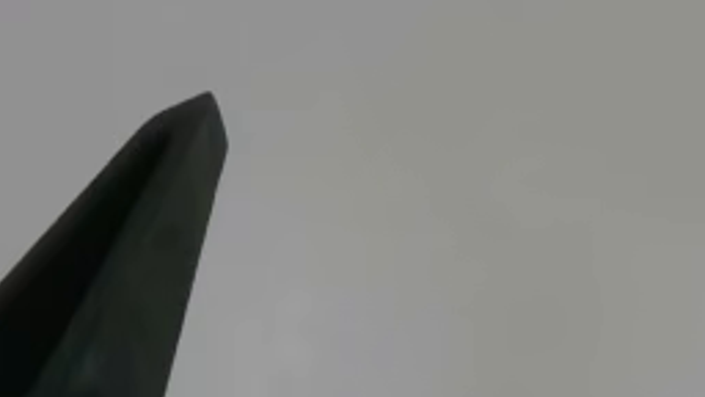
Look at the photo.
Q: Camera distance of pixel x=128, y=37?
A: Estimated at 398 mm.
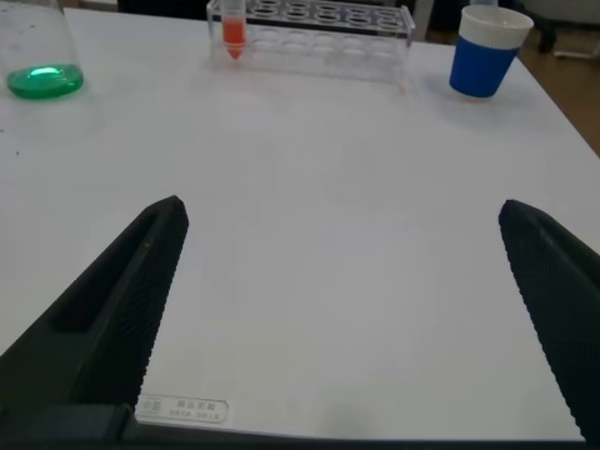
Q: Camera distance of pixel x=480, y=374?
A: Estimated at 237 mm.
